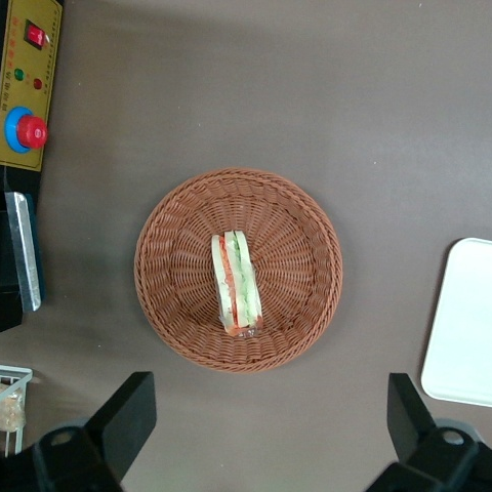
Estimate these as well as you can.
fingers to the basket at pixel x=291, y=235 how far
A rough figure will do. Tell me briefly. approx 43 centimetres
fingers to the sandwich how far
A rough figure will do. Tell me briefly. approx 36 centimetres
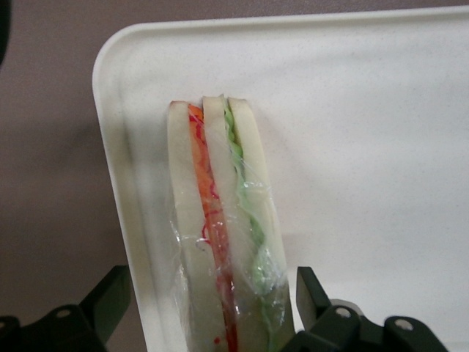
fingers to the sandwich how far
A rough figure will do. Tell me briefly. approx 4 centimetres
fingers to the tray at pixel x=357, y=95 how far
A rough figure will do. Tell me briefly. approx 13 centimetres
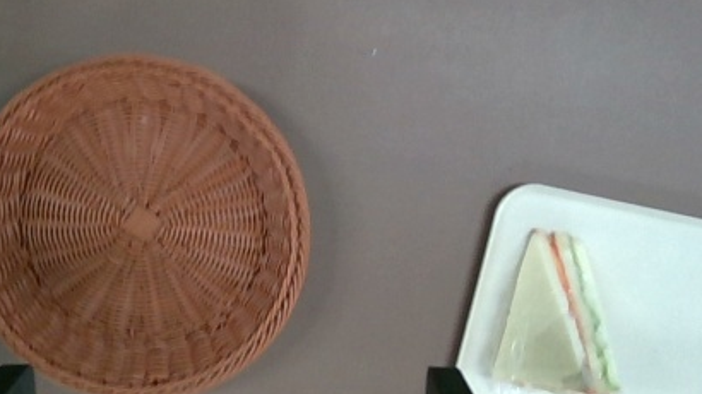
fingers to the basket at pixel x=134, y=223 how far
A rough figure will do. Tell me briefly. approx 44 centimetres
